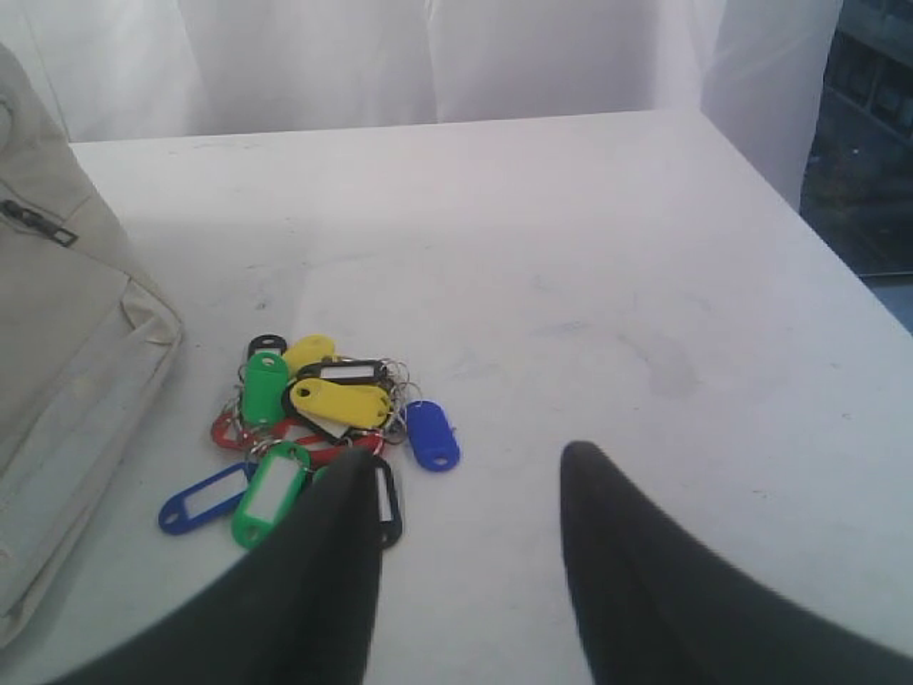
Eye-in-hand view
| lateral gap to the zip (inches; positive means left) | +9.4 |
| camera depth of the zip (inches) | 15.8 |
